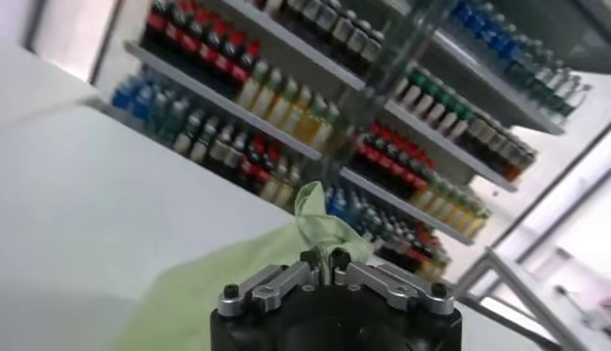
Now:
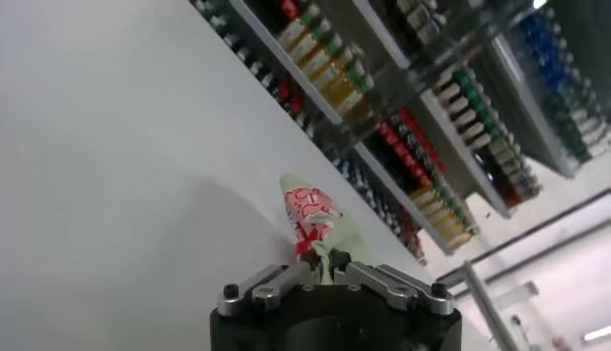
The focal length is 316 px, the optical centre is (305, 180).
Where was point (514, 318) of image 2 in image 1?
[557, 288]
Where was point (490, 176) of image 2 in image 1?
[480, 158]
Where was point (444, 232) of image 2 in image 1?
[457, 224]
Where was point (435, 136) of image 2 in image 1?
[417, 136]
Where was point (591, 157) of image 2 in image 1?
[573, 108]
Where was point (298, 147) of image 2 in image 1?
[256, 220]
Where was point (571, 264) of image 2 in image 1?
[604, 211]
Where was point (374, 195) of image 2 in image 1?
[377, 210]
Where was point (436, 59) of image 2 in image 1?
[387, 70]
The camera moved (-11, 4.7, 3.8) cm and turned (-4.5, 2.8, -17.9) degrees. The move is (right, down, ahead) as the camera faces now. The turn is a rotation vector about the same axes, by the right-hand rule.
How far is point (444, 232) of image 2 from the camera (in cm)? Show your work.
Same point in image 1: (457, 224)
Lens distortion: small
With the camera's turn undone = (457, 224) rotated by (4.5, -2.8, 17.9) degrees = (421, 239)
Disparity in x = 421 − 444 = -23 px
Pixels from centre = 421 − 305 = 116 px
Depth = (focal length × move right − pixels from centre × move ahead) / disparity = (316 × (-11) − 116 × 3.8) / (-23) = (-3476 − 440.8) / (-23) = -3916.8 / (-23) = 170.3 cm
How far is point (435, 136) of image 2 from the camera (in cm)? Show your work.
Same point in image 1: (417, 136)
Lens distortion: small
With the camera's turn undone = (417, 136) rotated by (4.5, -2.8, 17.9) degrees = (413, 146)
Disparity in x = 413 − 435 = -22 px
Pixels from centre = 413 − 305 = 108 px
Depth = (focal length × move right − pixels from centre × move ahead) / disparity = (316 × (-11) − 108 × 3.8) / (-22) = (-3476 − 410.4) / (-22) = -3886.4 / (-22) = 176.7 cm
